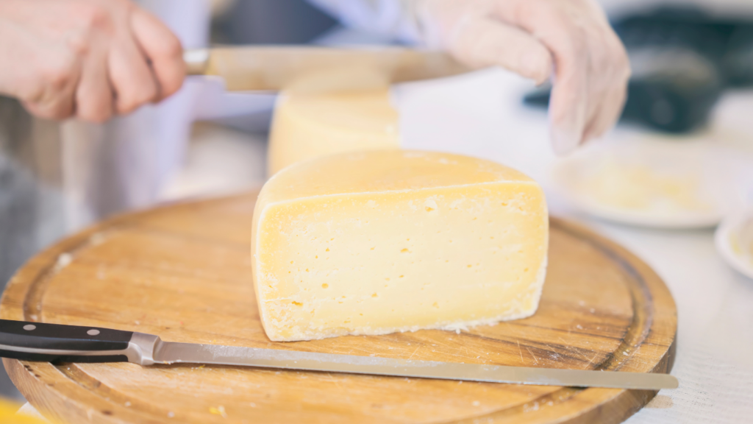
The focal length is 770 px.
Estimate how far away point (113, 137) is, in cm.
64.1
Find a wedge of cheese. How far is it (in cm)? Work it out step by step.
Location: (396, 245)
Endpoints: (254, 254), (547, 234)
Apparent size = √((547 − 254)² + (254 − 234)²) = 294 px
Real size ≈ 16.4 cm
Distance = focal length × real size / apparent size = 770 × 16.4 / 294 = 43.0 cm
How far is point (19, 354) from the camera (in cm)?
37.8
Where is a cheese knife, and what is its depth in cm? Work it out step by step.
Location: (318, 65)
Endpoints: (187, 65), (468, 68)
Apparent size = √((468 − 187)² + (68 − 65)²) = 281 px
Real size ≈ 20.0 cm
Distance = focal length × real size / apparent size = 770 × 20.0 / 281 = 54.8 cm
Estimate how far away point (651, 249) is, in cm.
55.3
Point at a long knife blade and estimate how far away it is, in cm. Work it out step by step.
Location: (407, 369)
Endpoints: (158, 350), (673, 384)
Apparent size = √((673 − 158)² + (384 − 350)²) = 516 px
Real size ≈ 26.1 cm
Distance = focal length × real size / apparent size = 770 × 26.1 / 516 = 38.9 cm
